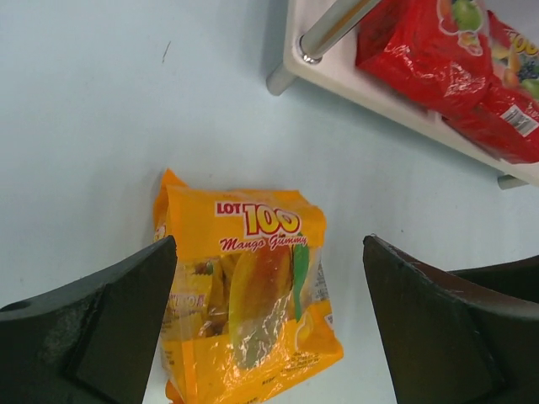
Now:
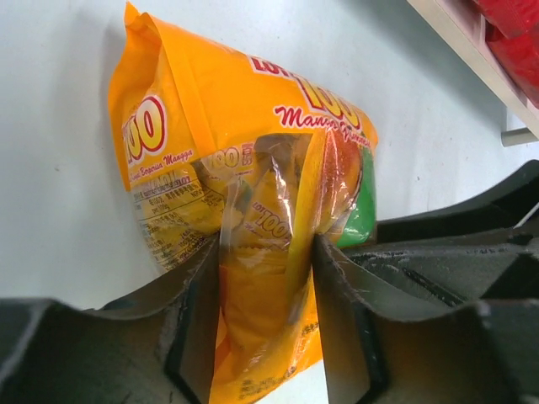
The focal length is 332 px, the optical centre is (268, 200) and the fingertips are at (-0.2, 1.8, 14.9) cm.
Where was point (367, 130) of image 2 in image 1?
[310, 226]
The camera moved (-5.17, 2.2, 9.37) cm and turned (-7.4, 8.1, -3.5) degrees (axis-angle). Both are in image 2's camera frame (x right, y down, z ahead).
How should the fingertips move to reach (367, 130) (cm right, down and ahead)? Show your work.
In image 1: (310, 226)
Lens distortion: small
Without the rotation = (310, 226) rotated by (7.4, -8.1, 3.5) degrees = (262, 184)
Parallax in x = 262 − 367 = -105 px
Pixels from centre = 262 − 268 = -6 px
Depth = (focal length × move right − pixels from centre × move ahead) / parallax = (332 × (-5.17) − (-6) × 9.37) / (-105) = (-1716.44 − (-56.22)) / (-105) = -1660.22 / (-105) = 15.8 cm
Right of the camera = (x − centre x) × depth / focal length = (367 − 268) × 15.8 / 332 = 4.7 cm
Down from the camera = (y − centre y) × depth / focal length = (130 − 200) × 15.8 / 332 = -3.3 cm
From the fingertips = (right, down, depth) − fingertips = (4.7, -3.3, 15.8) − (-0.2, 1.8, 14.9) = (4.9, -5.1, 0.9) cm
Between the fingers? no
